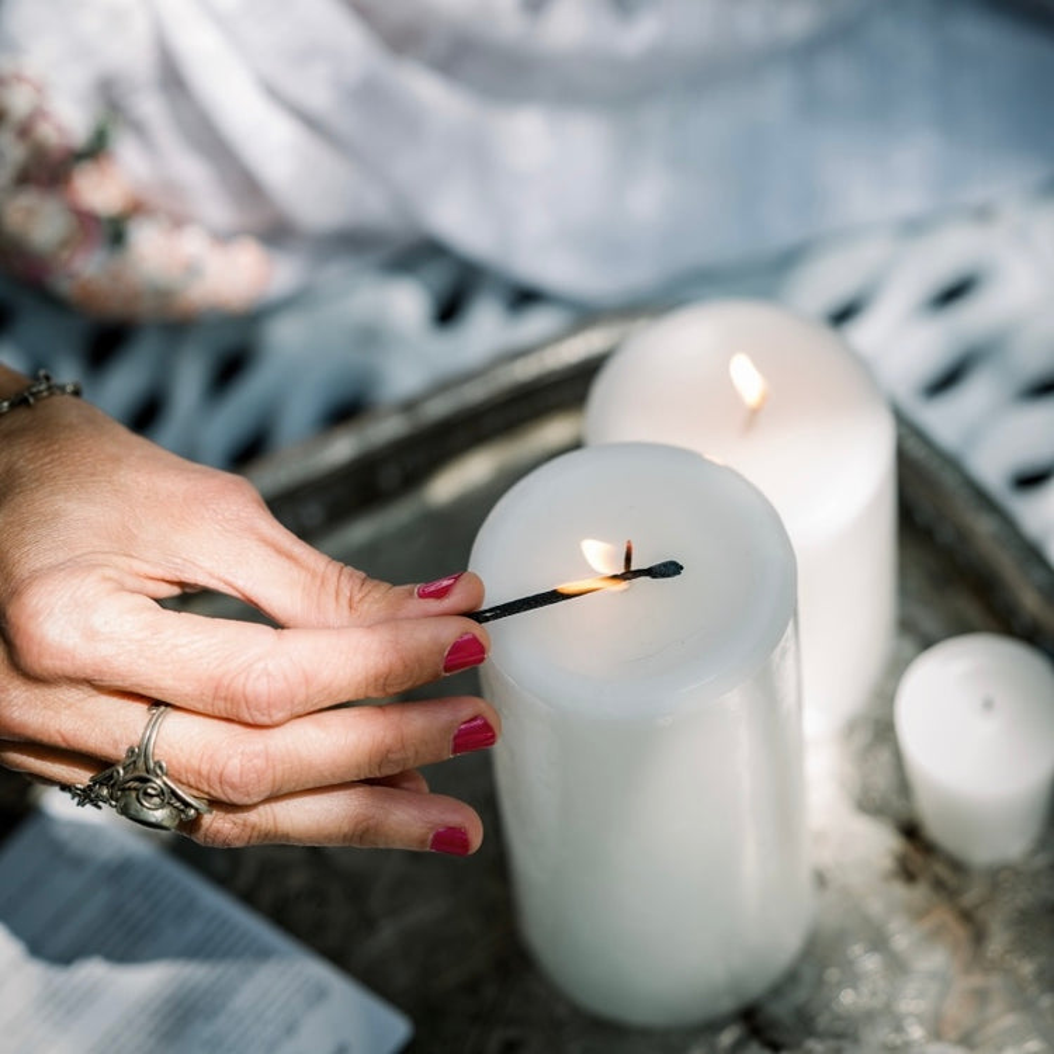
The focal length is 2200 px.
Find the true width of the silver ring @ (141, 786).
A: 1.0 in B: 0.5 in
A
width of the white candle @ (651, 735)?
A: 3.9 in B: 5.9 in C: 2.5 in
C
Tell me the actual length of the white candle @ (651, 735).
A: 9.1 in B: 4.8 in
B
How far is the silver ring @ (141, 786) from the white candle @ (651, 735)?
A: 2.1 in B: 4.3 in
B
